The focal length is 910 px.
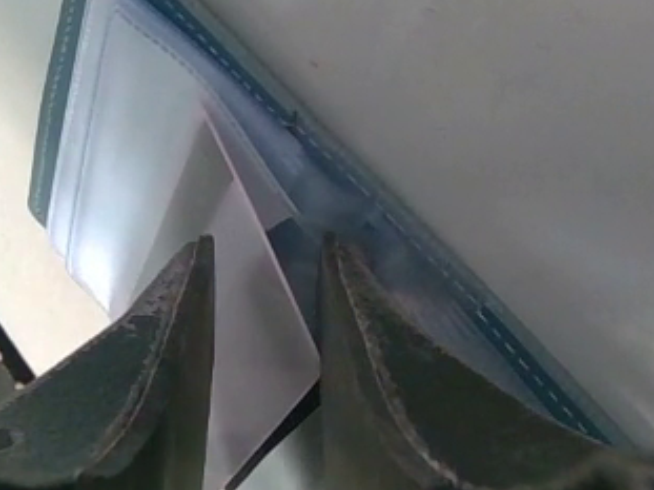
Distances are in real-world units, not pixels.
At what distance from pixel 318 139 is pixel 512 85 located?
0.038 m

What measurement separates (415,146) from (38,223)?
0.413 feet

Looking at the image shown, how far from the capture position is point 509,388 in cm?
13.9

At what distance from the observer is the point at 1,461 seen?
0.066 meters

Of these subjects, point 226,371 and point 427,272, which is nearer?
point 427,272

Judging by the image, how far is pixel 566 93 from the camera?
0.117 meters

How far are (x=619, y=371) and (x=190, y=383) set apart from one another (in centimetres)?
6.3

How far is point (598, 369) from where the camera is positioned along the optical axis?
13.5 cm

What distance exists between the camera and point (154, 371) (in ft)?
0.298

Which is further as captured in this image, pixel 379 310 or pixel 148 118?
pixel 148 118

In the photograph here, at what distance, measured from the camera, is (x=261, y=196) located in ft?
0.496

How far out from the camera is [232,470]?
17.7 centimetres

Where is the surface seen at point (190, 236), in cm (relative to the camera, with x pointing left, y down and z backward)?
(2.6, -0.2, -17.2)

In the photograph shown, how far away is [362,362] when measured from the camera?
96 millimetres

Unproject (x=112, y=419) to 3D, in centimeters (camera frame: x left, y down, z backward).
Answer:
(1.9, 1.5, -7.9)

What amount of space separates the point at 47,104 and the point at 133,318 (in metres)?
0.111

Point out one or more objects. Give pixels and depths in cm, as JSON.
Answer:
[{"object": "soft card holder", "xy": [114, 101], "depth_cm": 17.7}, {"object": "credit card", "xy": [242, 209], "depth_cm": 15.4}]

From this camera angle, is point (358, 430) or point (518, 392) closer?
point (358, 430)
